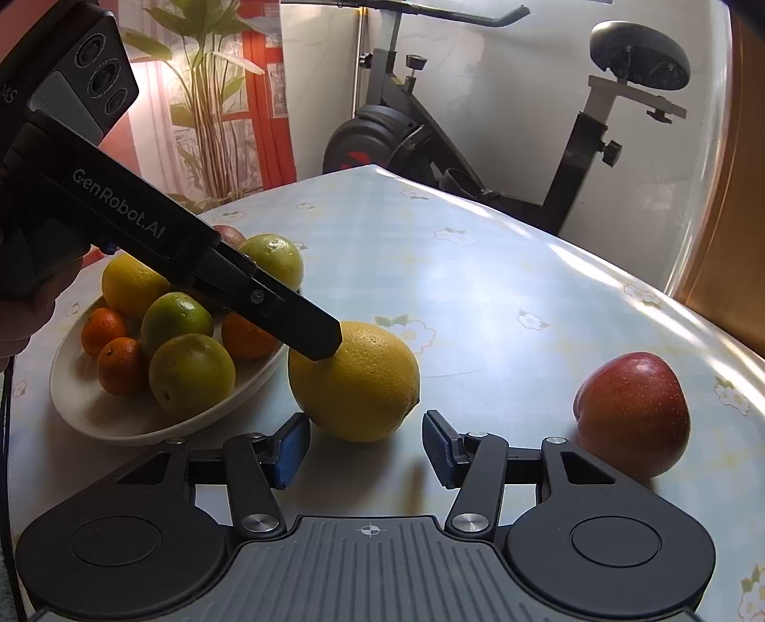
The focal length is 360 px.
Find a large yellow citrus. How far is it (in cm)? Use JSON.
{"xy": [354, 383], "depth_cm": 12.6}
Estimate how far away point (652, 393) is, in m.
0.116
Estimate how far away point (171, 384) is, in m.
0.161
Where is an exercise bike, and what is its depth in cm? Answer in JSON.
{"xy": [442, 134], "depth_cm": 77.8}
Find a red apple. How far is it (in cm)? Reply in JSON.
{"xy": [634, 416], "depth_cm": 11.7}
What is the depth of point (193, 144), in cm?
63.2
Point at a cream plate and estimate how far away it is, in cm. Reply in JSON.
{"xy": [96, 416], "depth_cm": 17.5}
